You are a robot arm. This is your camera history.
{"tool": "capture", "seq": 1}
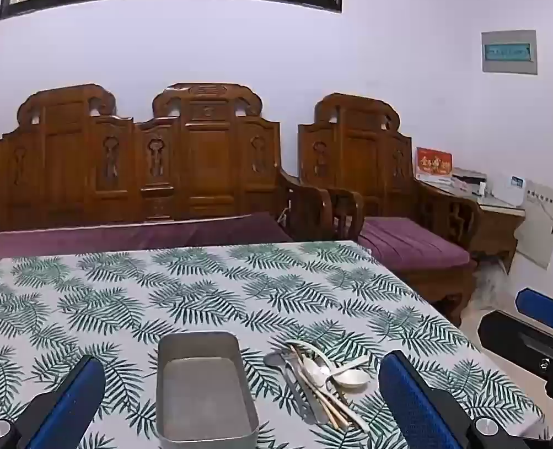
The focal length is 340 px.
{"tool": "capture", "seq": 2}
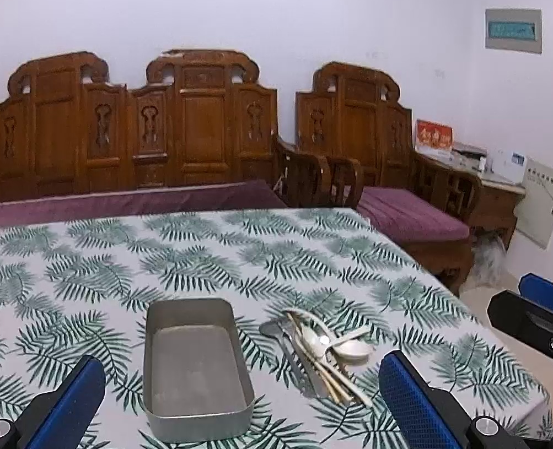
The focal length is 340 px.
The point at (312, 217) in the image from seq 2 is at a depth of 0.97 meters.
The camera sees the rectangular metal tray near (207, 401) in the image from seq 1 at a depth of 0.42 meters.
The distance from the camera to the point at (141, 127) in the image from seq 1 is 1.46 meters.
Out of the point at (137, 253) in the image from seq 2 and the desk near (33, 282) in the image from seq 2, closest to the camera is the desk near (33, 282) in the image from seq 2.
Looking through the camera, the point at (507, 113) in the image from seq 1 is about 1.69 meters away.
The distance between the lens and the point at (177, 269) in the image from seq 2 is 0.64 meters.
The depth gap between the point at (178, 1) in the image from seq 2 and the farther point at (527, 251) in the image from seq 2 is 0.28 meters.
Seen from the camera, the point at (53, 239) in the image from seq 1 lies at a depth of 1.21 meters.
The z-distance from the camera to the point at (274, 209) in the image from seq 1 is 1.67 meters.
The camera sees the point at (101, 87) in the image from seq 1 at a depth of 1.37 meters.
